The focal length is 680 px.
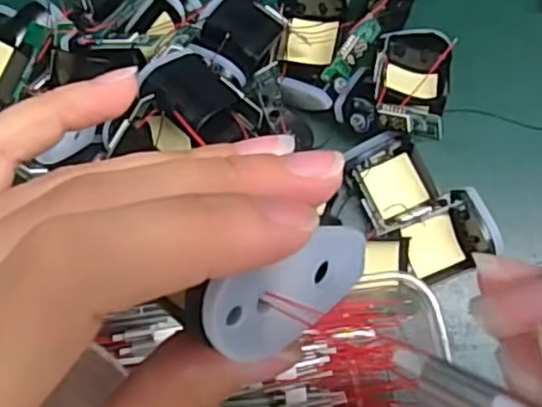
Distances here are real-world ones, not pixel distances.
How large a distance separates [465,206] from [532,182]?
0.162 feet

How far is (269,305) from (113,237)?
0.118 feet

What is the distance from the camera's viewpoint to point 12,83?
322 mm

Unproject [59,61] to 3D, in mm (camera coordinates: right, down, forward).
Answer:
(-104, -69, 322)

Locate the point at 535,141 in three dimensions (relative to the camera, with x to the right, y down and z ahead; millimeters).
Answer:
(131, -32, 342)

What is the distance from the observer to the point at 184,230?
10.0 centimetres

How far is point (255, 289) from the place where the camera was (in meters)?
0.118

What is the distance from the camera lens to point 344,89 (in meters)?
0.326

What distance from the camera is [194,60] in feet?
1.020

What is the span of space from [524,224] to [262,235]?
0.261 meters

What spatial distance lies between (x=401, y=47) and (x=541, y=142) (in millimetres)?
83

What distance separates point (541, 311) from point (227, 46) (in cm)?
25.5

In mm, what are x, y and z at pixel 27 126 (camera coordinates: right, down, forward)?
(-53, -17, 143)

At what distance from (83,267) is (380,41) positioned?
10.56 inches

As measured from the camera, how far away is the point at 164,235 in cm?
9.8

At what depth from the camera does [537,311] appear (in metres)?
0.096

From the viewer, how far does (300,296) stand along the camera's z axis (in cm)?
12.5

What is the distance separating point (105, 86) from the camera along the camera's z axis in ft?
0.481
